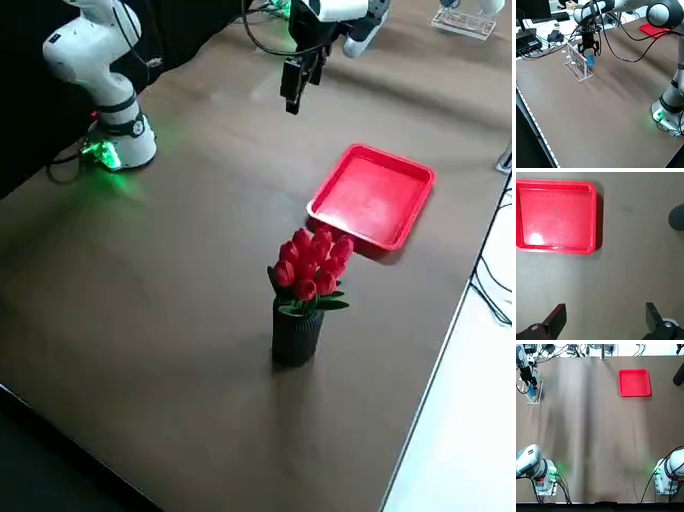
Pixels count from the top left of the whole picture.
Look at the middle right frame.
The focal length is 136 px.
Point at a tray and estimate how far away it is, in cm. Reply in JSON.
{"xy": [553, 216], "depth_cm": 53.3}
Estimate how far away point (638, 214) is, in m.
0.524
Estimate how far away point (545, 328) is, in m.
0.102
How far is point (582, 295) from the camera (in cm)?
59.6
